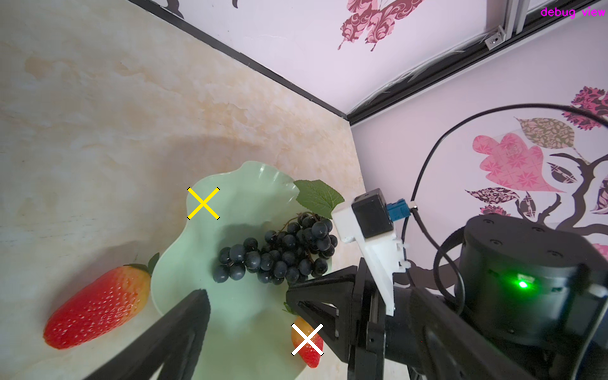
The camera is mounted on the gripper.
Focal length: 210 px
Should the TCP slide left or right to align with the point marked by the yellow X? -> left
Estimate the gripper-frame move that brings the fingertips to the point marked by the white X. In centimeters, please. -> right: 0.2, then down: 16.6, then forward: 7.6
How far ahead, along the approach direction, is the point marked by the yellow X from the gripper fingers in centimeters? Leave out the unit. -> 12.0
